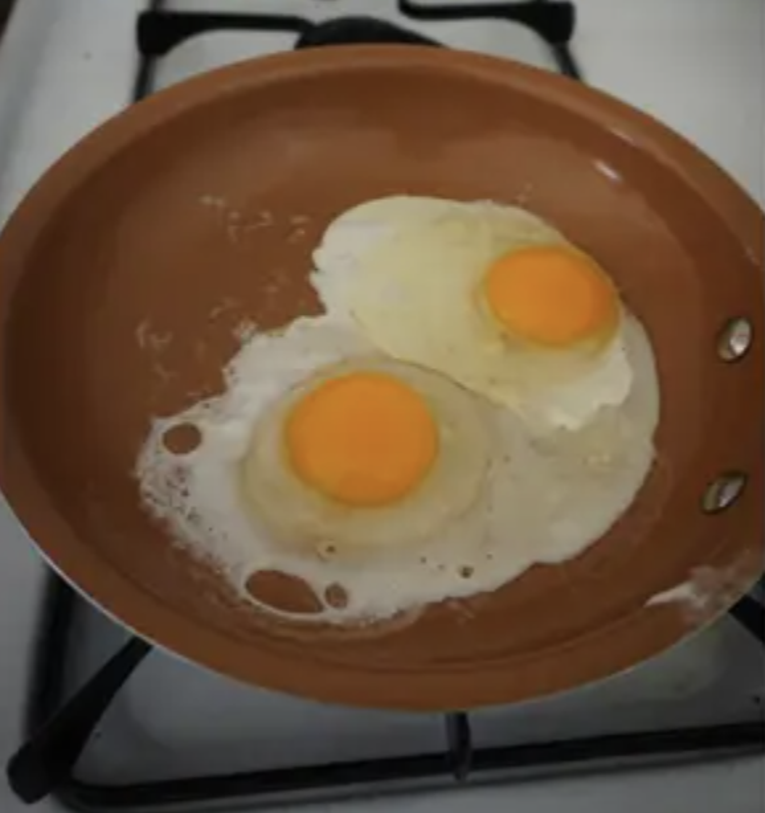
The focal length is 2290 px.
**Question:** the orange yolk at column 361, row 438 how wide
In centimeters, please. Answer in a sentence.
**Answer:** The orange yolk at column 361, row 438 measures 4.1 centimeters across.

**Question:** Please tell me how long the fried egg at column 385, row 477 is. In centimeters, please. Answer in a sentence.
**Answer:** Based on the photo, the length of the fried egg at column 385, row 477 is estimated at 13.9 centimeters.

**Question:** The orange yolk at column 361, row 438 to the fried egg at column 385, row 477, how far (centimeters)? Answer in a sentence.
**Answer:** The vector from the orange yolk at column 361, row 438 to the fried egg at column 385, row 477 has a length of 1.3 centimeters.

**Question:** Give me the range from the camera to the fried egg at column 385, row 477. In centimeters, please. Answer in a sentence.
**Answer:** The distance between the lens and the fried egg at column 385, row 477 is 61.5 centimeters.

